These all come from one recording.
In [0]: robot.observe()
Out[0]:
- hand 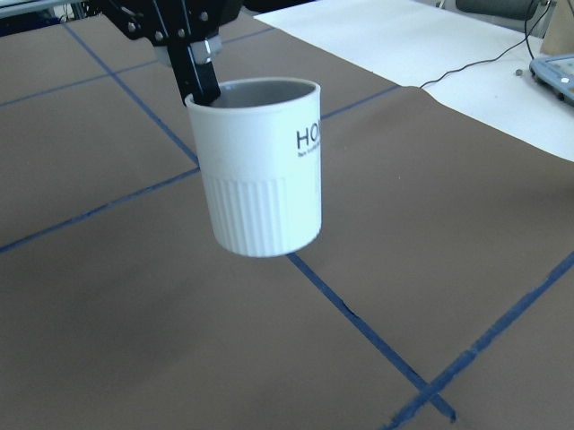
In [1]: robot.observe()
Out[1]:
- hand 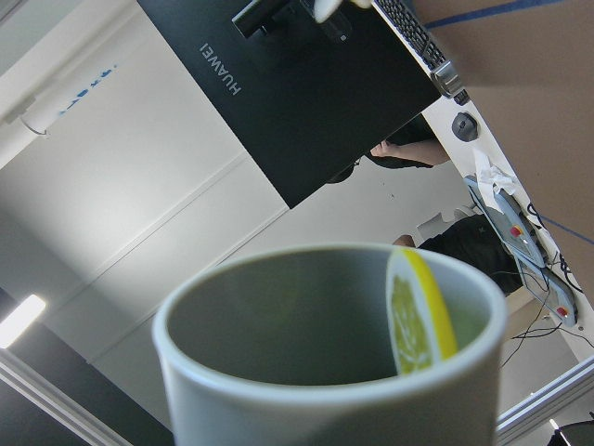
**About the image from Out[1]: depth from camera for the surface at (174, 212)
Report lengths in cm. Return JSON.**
{"value_cm": 275.1}

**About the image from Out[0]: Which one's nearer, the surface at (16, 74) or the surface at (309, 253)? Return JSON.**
{"value": "surface at (309, 253)"}

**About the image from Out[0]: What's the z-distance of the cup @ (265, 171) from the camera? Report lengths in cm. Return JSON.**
{"value_cm": 27.0}

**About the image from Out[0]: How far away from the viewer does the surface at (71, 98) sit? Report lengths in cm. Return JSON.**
{"value_cm": 75.6}

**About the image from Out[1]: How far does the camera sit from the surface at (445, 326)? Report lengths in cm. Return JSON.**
{"value_cm": 11.2}

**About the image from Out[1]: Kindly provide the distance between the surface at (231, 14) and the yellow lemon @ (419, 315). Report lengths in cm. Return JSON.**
{"value_cm": 74.4}

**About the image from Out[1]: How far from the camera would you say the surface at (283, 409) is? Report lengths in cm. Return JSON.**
{"value_cm": 7.9}

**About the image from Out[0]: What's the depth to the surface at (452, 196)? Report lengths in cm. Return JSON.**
{"value_cm": 52.3}

